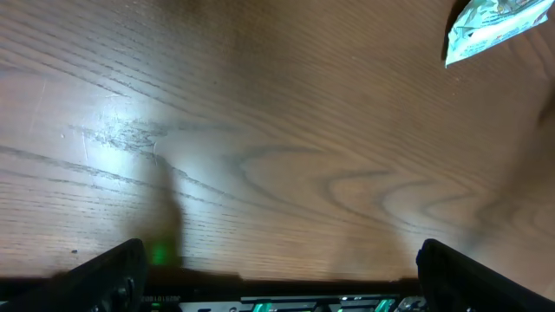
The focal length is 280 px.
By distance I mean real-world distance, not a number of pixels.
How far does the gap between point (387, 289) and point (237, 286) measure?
294 mm

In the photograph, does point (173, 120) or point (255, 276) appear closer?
point (173, 120)

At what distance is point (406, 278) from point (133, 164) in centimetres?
49.9

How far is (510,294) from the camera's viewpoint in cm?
6.0

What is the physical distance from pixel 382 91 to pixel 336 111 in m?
0.06

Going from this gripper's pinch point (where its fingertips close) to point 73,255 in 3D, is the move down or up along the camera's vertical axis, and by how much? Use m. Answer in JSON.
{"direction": "down", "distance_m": 0.061}

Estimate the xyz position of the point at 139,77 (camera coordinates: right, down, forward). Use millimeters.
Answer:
(-108, -61, 216)

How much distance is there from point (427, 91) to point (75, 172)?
14.24 inches

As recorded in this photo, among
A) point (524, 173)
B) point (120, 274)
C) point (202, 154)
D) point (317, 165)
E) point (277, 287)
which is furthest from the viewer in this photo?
point (524, 173)

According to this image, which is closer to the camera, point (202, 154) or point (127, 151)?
point (127, 151)

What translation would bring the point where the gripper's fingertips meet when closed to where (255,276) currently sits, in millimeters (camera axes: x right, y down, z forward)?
(-31, 124, 276)

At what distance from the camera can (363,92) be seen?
0.29 meters

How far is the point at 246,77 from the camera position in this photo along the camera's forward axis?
0.24m

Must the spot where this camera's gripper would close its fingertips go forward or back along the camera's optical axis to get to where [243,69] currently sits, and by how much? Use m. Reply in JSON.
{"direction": "forward", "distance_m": 0.144}

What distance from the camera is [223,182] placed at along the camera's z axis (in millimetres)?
286

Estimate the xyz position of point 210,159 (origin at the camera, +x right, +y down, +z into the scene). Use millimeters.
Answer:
(-66, 3, 270)

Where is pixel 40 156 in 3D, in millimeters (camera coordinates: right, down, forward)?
(-188, 0, 219)

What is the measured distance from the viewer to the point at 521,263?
67.2 centimetres

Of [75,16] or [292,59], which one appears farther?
[292,59]

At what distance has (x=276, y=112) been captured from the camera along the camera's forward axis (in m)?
0.27

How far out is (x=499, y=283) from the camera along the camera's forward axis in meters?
0.06

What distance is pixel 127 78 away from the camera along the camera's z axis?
214 millimetres

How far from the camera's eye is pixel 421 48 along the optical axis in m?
0.29

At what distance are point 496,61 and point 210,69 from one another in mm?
336

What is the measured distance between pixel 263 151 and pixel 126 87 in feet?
0.43

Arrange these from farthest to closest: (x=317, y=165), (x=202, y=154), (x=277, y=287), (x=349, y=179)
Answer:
(x=277, y=287) > (x=349, y=179) > (x=317, y=165) > (x=202, y=154)

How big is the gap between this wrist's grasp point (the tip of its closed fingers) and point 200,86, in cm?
17.9
